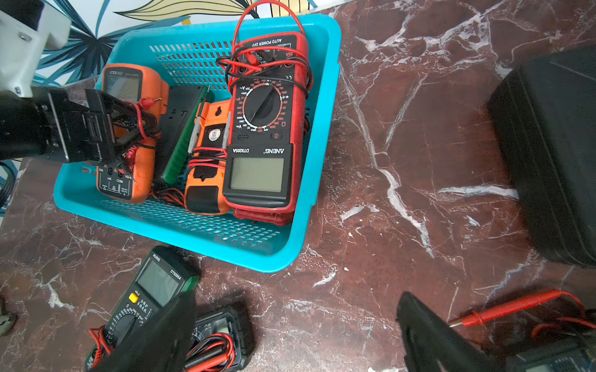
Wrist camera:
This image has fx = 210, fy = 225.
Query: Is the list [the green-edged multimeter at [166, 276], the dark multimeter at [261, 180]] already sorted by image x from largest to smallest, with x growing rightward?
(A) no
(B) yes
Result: A
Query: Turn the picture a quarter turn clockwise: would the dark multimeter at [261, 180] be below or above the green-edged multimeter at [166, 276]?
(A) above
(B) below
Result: B
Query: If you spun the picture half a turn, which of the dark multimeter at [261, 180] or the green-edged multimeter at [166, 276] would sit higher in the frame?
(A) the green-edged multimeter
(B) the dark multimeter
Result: A
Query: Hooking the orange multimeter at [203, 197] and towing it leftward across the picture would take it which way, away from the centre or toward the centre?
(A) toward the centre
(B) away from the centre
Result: B
